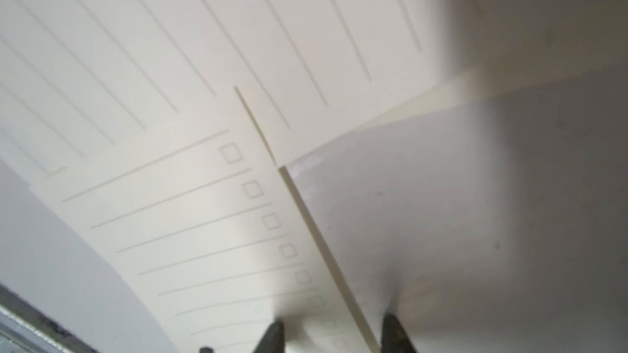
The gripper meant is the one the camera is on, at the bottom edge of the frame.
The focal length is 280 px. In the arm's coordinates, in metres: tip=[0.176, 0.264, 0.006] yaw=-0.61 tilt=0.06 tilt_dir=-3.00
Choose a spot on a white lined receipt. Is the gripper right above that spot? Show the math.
White lined receipt: pixel (180, 203)
Where the gripper would land: (330, 328)
Gap right in the image ~ -0.042 m
Gap up in the image ~ 0.046 m
Image right, in the arm's axes = (cos(yaw), sin(yaw)) = (cos(-0.61), sin(-0.61)) = (0.820, -0.573)
Image up, in the arm's axes = (-sin(yaw), cos(yaw)) = (0.573, 0.820)
Move = gap right * image right + gap up * image up = -0.042 * (0.820, -0.573) + 0.046 * (0.573, 0.820) = (-0.008, 0.062) m
New position = tip + move = (0.176, 0.264) + (-0.008, 0.062) = (0.168, 0.326) m
Distance to move = sqrt((-0.008)**2 + 0.062**2) = 0.063 m
Lined up (within 0.02 m)? 0.063 >= 0.02, so no
